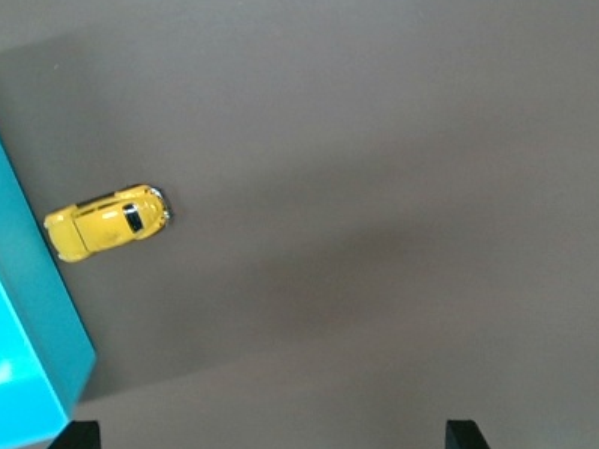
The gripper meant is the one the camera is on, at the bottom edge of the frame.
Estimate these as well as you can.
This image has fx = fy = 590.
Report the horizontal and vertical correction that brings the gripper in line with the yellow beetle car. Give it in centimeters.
17.9 cm to the left and 1.8 cm up, then it's aligned.
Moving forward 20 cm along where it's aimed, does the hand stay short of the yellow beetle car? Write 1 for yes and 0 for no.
1
